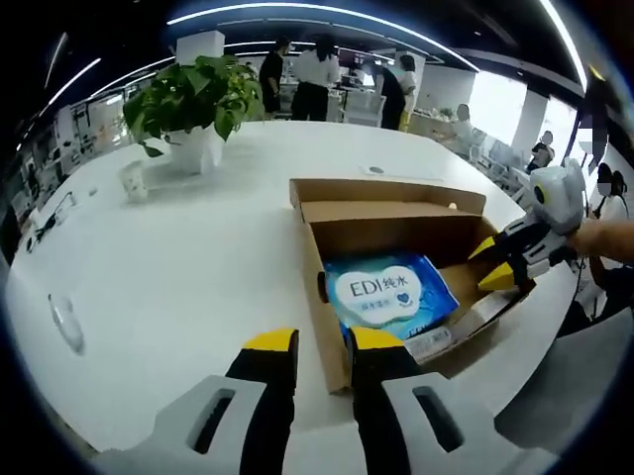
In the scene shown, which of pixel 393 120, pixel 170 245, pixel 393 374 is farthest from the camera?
pixel 393 120

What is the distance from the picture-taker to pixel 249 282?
0.813ft

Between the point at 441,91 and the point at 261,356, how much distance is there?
649.7 centimetres

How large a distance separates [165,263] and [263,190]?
240 millimetres

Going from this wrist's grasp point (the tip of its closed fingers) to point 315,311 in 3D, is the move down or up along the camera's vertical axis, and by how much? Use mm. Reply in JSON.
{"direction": "down", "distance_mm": 24}

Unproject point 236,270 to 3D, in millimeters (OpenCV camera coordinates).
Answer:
(-116, 47, 258)

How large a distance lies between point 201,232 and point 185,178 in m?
0.234

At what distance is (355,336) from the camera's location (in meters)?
0.093

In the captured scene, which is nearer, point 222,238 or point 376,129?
point 222,238

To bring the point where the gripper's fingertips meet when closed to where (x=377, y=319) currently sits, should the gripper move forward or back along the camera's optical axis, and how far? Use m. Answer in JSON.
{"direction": "forward", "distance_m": 0.075}

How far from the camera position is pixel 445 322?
22.3 cm

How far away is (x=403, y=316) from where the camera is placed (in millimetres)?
204

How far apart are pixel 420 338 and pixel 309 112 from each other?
7.874 ft

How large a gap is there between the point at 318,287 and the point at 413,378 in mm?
117

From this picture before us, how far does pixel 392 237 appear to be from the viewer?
251 millimetres

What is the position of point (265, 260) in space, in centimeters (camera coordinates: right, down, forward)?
(-7.9, 3.4, 27.7)

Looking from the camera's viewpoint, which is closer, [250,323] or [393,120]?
[250,323]

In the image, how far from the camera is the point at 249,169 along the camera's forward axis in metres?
0.474

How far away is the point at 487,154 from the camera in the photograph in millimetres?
3118

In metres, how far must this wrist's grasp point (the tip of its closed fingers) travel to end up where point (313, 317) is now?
0.100

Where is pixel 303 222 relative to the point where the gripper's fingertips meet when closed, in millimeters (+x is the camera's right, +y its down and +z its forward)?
(-18, -64, 88)

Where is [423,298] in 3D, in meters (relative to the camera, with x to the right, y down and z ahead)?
(0.121, 0.076, 0.225)

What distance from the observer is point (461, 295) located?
25.9cm

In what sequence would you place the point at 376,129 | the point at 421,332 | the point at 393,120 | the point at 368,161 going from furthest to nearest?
1. the point at 393,120
2. the point at 376,129
3. the point at 368,161
4. the point at 421,332

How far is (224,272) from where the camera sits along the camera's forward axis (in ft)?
0.830

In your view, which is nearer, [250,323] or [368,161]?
[250,323]
